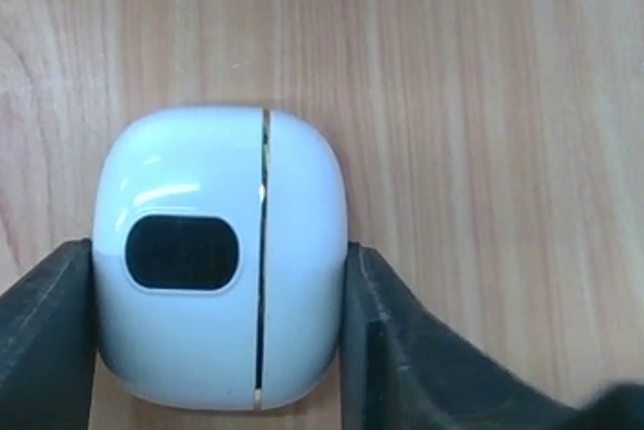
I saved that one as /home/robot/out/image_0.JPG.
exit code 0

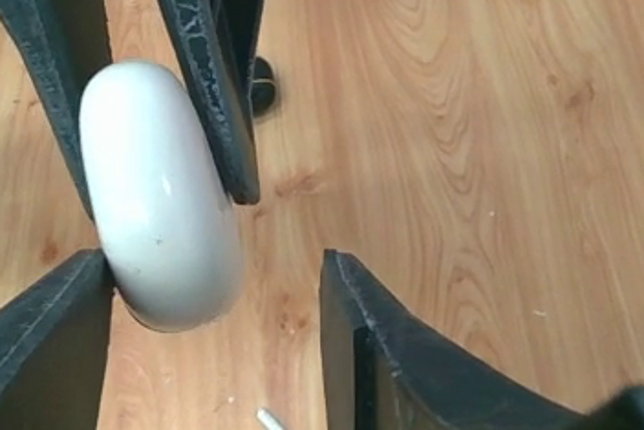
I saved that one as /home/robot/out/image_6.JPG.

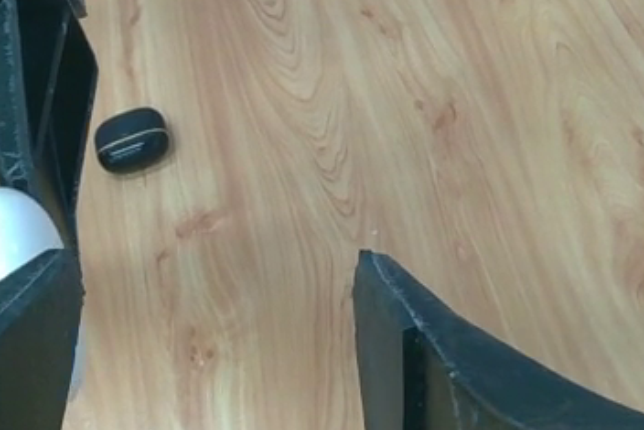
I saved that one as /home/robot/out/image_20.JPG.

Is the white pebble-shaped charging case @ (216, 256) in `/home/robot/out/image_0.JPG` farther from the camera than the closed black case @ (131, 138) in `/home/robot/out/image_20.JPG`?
No.
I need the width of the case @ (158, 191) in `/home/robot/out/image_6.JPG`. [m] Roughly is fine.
0.02 meters.
